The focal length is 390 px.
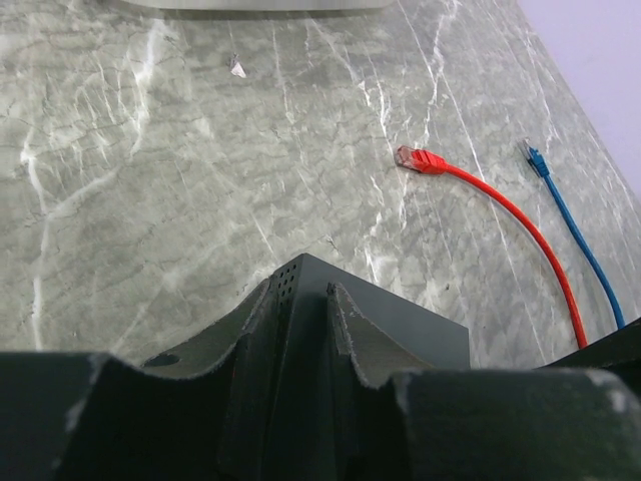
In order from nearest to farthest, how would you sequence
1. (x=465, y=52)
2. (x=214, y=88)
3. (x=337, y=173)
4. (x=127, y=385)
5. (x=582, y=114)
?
(x=127, y=385) → (x=214, y=88) → (x=337, y=173) → (x=465, y=52) → (x=582, y=114)

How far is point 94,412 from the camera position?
36 mm

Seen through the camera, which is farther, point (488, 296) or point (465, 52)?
point (465, 52)

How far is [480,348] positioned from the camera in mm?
235

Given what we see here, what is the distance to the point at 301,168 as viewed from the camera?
0.678 feet

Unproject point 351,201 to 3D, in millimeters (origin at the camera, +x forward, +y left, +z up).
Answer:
(218, -18, 23)

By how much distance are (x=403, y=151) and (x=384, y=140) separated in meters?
0.017

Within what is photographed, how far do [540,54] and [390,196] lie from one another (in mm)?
507

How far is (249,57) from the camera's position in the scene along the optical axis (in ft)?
0.709

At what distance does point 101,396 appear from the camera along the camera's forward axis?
0.037m

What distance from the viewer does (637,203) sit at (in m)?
0.573

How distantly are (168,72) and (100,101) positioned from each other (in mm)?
38

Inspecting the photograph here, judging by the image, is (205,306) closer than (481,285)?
Yes

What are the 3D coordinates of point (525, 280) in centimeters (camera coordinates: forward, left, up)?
(29.7, -15.7, -2.8)

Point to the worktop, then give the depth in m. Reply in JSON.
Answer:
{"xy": [151, 180], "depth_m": 0.157}

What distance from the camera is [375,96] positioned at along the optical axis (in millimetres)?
273

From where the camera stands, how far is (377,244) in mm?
218

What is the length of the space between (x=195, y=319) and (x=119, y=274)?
31 millimetres
